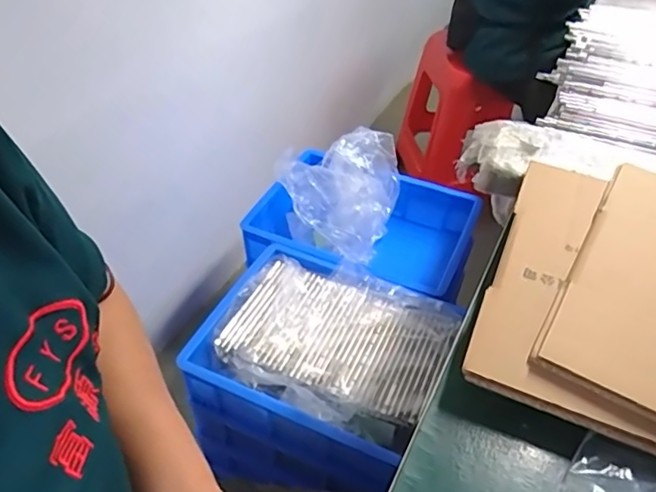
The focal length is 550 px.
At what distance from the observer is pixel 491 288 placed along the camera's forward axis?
465 mm

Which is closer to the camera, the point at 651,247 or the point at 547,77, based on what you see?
the point at 651,247

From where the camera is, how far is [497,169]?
603 mm

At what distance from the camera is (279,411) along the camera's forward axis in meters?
0.781

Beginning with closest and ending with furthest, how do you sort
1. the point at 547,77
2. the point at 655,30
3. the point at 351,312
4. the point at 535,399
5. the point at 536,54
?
the point at 535,399 < the point at 547,77 < the point at 351,312 < the point at 655,30 < the point at 536,54

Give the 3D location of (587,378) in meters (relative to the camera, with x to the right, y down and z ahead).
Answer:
(0.185, 0.095, 0.391)

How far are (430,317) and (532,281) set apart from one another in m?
0.443

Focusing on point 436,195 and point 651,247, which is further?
point 436,195

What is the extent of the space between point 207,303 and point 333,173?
64.1 cm

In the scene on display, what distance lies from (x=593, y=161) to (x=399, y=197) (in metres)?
0.639

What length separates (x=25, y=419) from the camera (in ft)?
0.646

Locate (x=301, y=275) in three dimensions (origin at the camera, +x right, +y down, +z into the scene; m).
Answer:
(-0.049, 0.054, 0.995)

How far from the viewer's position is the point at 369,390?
817 mm

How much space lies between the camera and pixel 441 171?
5.665 feet

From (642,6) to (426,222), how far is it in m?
0.595

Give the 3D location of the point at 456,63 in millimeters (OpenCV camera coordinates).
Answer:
(358, -508, 1532)

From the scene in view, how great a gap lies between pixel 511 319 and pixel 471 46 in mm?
1194

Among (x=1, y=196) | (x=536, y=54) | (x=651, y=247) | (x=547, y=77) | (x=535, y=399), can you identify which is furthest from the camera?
(x=536, y=54)

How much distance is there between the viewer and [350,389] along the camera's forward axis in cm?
80.2

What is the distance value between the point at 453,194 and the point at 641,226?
69.6cm

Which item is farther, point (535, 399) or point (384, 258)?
point (384, 258)

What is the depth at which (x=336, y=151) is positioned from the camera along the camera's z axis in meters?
1.096

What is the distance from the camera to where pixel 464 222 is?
1225 mm
